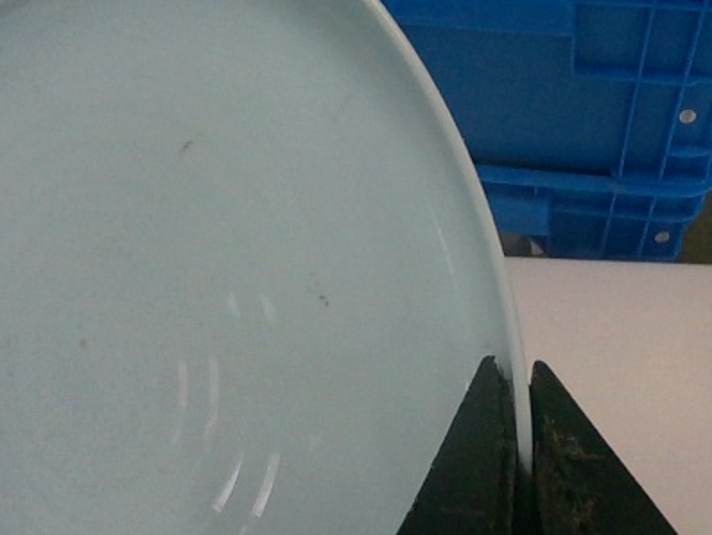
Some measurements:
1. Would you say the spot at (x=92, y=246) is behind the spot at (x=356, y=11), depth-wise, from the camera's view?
yes
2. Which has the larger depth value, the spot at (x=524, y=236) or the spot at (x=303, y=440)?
the spot at (x=524, y=236)
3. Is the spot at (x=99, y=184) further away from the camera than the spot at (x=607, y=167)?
no
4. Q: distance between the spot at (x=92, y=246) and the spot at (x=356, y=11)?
7 centimetres
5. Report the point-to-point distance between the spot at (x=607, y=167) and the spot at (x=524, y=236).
9 centimetres
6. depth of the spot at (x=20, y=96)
15 centimetres
